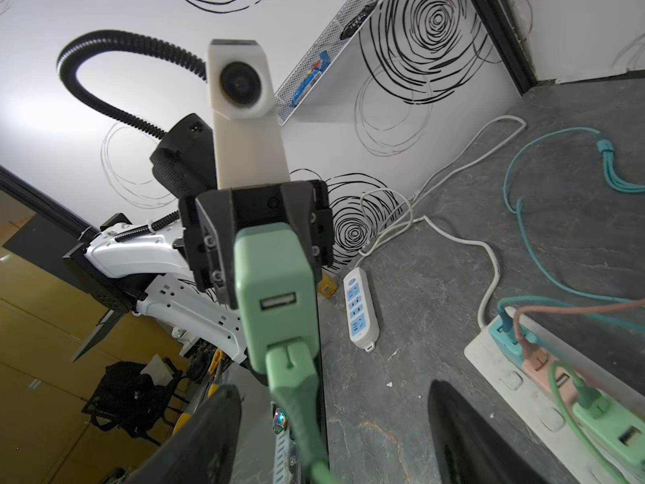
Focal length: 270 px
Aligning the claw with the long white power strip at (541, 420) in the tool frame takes 18.3 cm right and 15.2 cm down.
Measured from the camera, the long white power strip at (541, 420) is 23.9 cm away.
